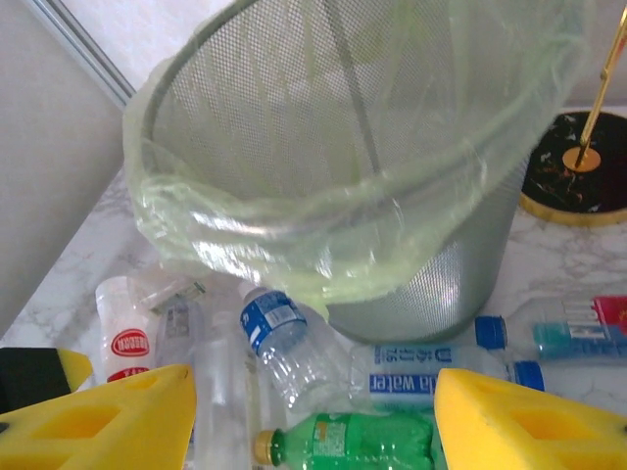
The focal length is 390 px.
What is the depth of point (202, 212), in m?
0.177
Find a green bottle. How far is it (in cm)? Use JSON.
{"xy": [393, 441], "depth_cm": 31.4}
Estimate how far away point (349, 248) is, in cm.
16.2
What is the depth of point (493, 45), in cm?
26.3
